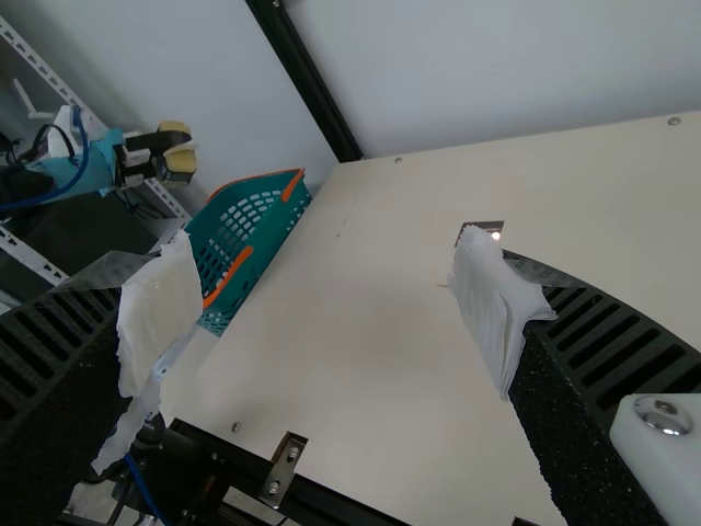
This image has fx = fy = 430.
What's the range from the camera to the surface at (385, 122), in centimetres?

86.9 centimetres

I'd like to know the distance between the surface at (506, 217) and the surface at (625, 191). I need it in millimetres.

148 millimetres

